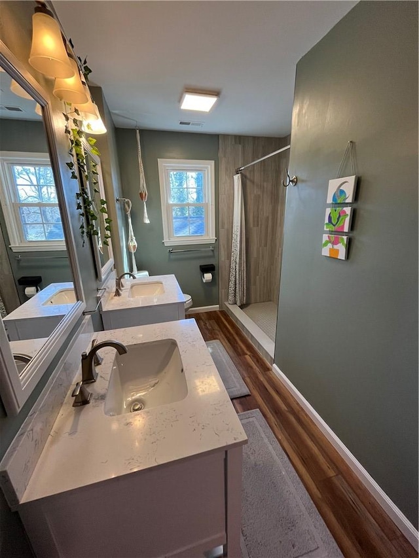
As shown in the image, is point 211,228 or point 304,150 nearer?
point 304,150

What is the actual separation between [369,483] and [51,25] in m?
2.61

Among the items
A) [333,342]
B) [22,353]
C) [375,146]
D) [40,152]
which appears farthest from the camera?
[333,342]

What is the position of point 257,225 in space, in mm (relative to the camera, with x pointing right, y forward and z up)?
(751, 3459, 838)

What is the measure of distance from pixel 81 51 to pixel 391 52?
179 cm

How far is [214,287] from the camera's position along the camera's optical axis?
3.62 m

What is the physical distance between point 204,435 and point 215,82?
94.6 inches

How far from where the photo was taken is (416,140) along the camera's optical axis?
93 centimetres

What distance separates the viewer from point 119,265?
236 cm

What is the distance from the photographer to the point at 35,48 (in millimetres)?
793

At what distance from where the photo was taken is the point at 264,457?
143 centimetres

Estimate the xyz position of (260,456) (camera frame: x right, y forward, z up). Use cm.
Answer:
(33, 144, -116)

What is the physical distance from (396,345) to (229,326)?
221 centimetres

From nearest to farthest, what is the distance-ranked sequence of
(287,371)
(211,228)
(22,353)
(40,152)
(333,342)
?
(22,353), (40,152), (333,342), (287,371), (211,228)

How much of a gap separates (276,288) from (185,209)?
194 centimetres

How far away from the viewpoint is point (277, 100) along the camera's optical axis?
212cm

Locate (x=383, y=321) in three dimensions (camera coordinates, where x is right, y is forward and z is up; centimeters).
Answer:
(88, 112, -21)

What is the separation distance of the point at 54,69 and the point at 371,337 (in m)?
1.89

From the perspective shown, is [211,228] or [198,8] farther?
[211,228]

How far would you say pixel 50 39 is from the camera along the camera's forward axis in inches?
32.1

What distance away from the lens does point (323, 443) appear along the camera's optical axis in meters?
1.51

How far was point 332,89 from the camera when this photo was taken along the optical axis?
1.30 meters

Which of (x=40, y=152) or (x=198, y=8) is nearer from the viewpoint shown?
(x=40, y=152)
